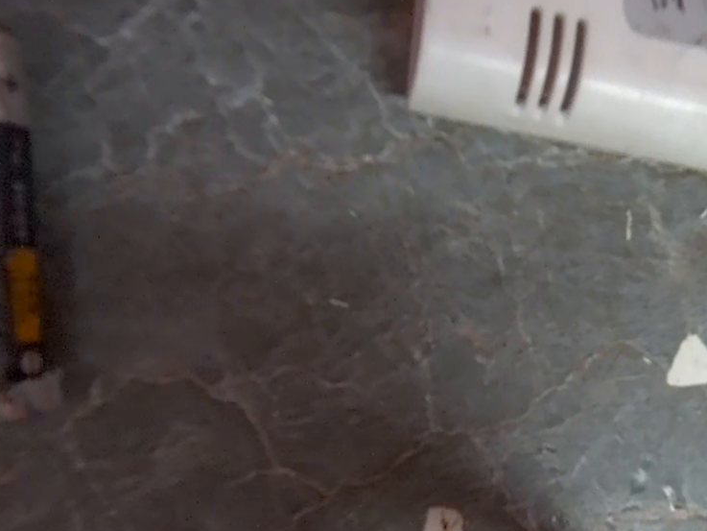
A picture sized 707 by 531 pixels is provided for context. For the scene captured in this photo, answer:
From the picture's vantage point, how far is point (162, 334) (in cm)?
9.6

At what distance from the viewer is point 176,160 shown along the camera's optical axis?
3.80 inches

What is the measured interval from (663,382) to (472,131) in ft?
0.160

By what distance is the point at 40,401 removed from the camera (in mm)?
87

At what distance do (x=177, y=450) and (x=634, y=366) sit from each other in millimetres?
69

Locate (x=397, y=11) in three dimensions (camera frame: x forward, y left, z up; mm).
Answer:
(98, -7, 33)

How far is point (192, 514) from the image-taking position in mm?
95

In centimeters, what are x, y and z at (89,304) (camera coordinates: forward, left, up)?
(9.6, 3.3, -0.6)

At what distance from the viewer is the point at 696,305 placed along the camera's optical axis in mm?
98

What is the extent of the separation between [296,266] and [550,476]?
49 millimetres

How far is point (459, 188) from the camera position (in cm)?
9.7

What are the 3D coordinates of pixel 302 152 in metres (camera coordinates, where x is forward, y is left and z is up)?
(0.097, 0.006, 0.014)

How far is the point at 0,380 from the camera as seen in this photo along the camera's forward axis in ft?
0.283

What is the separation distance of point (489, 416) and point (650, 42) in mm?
54

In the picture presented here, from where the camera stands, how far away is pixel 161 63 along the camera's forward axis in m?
0.097

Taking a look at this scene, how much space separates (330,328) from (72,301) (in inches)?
1.27

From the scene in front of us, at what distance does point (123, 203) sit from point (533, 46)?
0.056m

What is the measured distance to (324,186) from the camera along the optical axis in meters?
0.097
